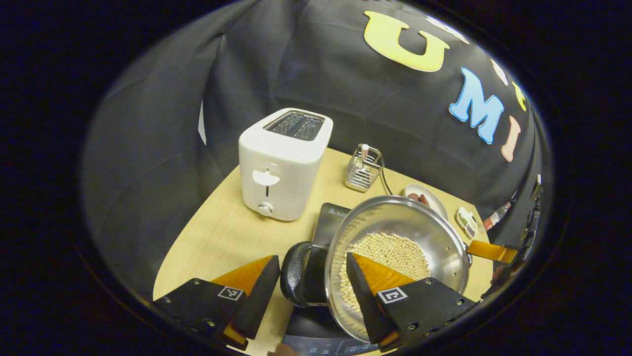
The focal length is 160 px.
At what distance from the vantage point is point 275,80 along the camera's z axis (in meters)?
0.44

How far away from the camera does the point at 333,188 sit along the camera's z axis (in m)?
0.41

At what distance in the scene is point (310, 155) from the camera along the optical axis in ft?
0.65

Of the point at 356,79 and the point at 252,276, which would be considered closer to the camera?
the point at 252,276

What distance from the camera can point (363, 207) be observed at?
20.4 cm

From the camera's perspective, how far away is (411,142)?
0.53 metres

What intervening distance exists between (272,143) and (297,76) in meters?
0.42

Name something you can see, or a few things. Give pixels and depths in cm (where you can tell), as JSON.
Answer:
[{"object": "wire basket", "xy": [364, 168]}, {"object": "black induction cooktop", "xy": [330, 220], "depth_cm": 27.0}, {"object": "white toaster", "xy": [283, 163], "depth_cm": 19.9}, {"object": "steel pot", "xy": [395, 223], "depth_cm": 25.3}]

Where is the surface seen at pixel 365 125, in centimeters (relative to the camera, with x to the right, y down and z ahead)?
(18.0, -23.3, 52.3)

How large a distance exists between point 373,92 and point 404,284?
57.3cm

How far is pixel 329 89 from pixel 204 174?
27.41 inches

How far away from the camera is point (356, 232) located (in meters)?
0.23

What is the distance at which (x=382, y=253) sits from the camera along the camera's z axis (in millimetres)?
222

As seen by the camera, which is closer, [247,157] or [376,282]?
[376,282]

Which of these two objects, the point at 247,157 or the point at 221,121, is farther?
the point at 221,121

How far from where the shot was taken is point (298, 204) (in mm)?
261

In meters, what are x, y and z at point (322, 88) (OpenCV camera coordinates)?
(0.023, -0.360, 0.450)

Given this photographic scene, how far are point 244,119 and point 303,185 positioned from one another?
0.51 m
